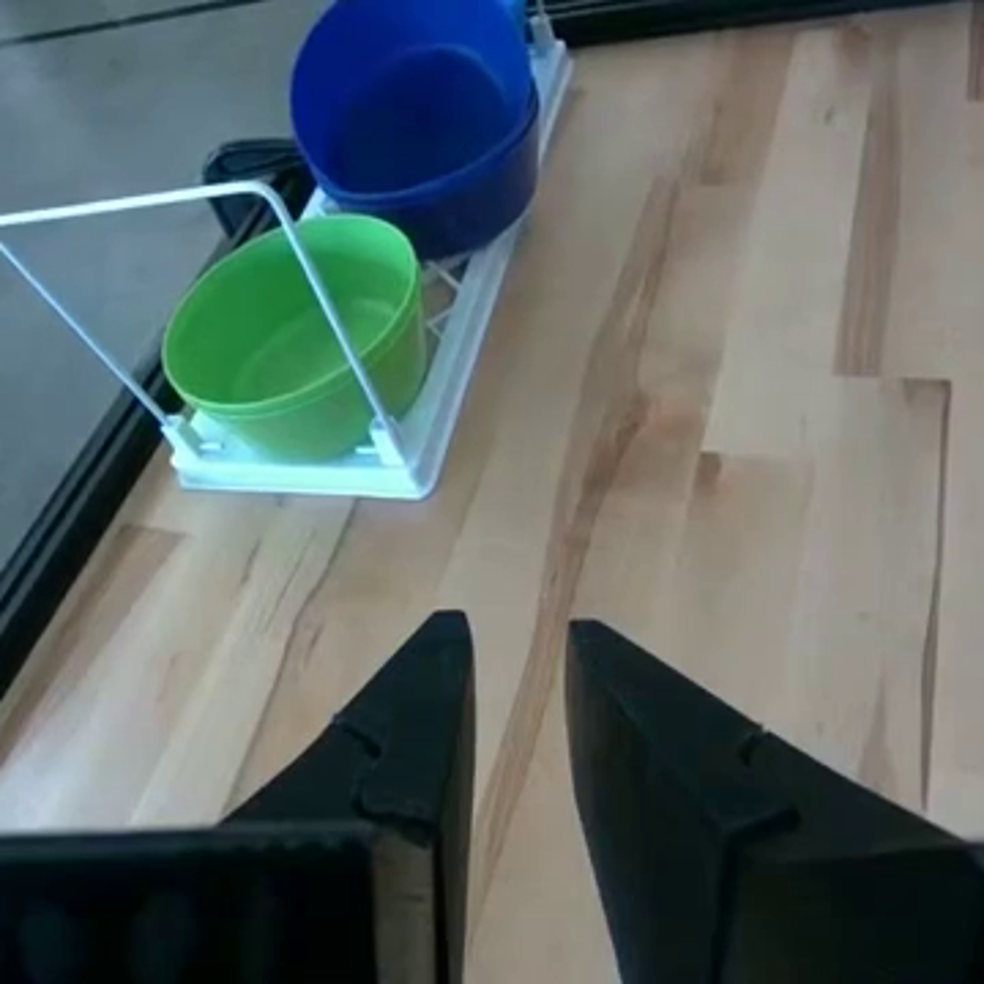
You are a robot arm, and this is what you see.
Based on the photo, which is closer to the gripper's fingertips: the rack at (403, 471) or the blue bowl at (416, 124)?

rack

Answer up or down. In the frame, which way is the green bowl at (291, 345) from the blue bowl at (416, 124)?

down

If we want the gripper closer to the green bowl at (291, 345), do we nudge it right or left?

left

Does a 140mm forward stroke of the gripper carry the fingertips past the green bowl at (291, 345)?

No.

